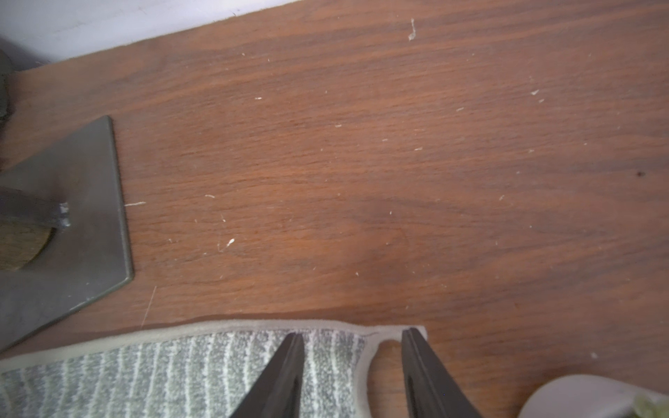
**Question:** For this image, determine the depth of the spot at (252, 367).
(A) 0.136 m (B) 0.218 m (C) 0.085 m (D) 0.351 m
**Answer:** A

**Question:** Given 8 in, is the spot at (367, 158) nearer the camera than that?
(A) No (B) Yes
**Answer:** B

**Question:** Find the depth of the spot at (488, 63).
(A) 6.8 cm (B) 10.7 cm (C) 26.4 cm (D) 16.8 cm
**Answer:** D

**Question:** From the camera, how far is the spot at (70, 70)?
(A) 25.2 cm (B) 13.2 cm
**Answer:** A

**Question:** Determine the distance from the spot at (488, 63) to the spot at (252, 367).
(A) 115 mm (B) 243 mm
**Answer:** B

